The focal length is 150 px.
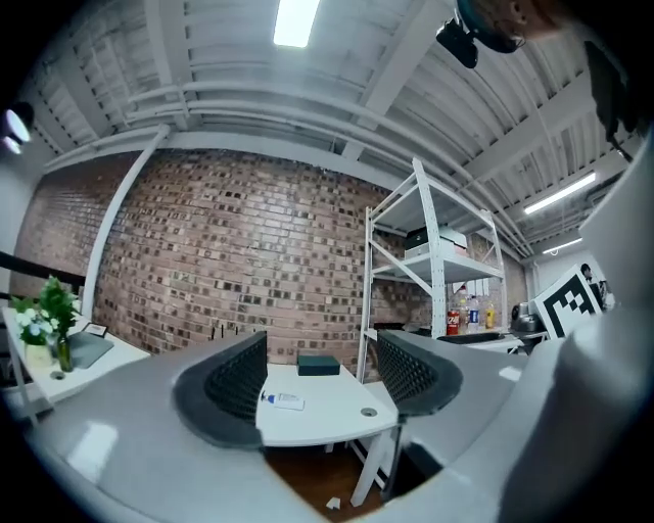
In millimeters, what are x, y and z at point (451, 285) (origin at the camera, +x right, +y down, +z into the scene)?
(1320, 285, 1370)

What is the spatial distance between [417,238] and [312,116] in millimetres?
1207

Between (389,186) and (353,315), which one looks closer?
(353,315)

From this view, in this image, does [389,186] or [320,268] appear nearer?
[320,268]

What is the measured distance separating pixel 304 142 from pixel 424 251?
174.0 cm

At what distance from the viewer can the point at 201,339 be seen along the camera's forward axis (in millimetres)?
724

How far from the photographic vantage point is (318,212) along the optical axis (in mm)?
1160

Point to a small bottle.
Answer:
[283, 401]

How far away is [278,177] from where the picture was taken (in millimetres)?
1138

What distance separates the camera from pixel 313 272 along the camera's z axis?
1.035 metres

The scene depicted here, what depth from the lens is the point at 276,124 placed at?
137.1 centimetres

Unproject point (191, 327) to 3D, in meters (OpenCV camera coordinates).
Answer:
(-0.832, 0.423, 0.721)

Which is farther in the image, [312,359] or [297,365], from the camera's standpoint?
[312,359]

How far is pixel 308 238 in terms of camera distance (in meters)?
1.085

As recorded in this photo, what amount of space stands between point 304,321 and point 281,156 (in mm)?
1350

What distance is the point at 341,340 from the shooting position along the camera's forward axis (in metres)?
0.973

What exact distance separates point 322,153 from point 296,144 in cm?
26.4

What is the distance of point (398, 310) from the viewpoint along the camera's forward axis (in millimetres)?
1156
